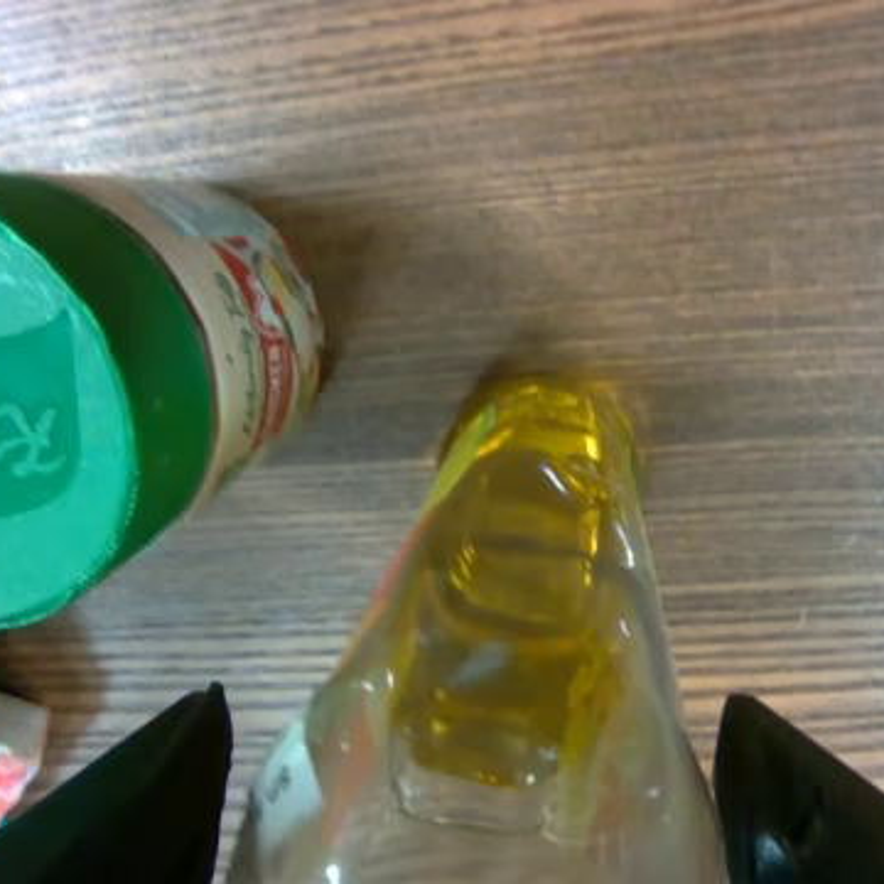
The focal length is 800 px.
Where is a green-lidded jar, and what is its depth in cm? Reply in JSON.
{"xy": [13, 352], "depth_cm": 10.5}
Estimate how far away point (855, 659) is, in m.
0.191
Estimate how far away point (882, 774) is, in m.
0.198
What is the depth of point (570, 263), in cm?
17.3
